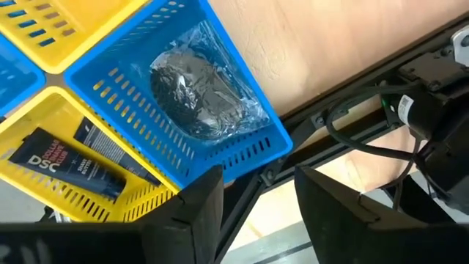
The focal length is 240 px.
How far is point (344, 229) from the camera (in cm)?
6.6
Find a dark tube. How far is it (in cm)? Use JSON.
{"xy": [69, 170], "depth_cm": 23.8}
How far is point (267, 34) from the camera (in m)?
0.21
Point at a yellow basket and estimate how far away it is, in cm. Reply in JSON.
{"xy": [44, 198], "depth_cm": 22.5}
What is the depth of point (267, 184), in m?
0.23
